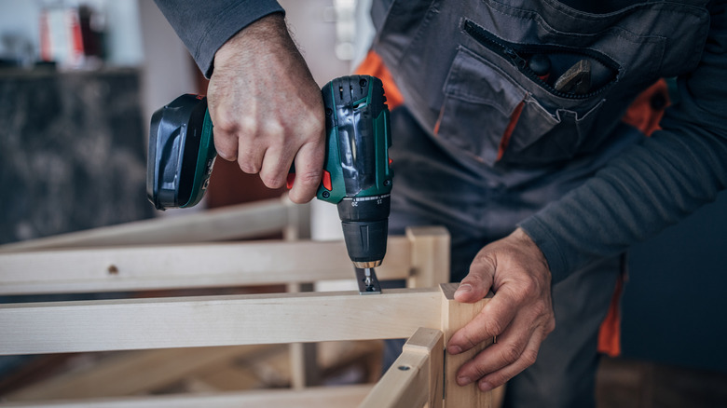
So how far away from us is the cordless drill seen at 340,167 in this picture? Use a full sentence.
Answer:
Relative to the camera, the cordless drill seen at 340,167 sits at a depth of 21 inches.
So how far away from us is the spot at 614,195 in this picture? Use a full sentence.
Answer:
Relative to the camera, the spot at 614,195 sits at a depth of 24 inches.
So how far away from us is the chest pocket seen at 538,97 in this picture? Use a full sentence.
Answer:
Relative to the camera, the chest pocket seen at 538,97 sits at a depth of 23 inches.
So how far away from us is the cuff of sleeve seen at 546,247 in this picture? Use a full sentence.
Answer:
Relative to the camera, the cuff of sleeve seen at 546,247 sits at a depth of 23 inches.
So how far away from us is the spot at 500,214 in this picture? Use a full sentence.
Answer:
Relative to the camera, the spot at 500,214 sits at a depth of 29 inches.
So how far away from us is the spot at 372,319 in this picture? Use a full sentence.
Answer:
Relative to the camera, the spot at 372,319 sits at a depth of 20 inches.
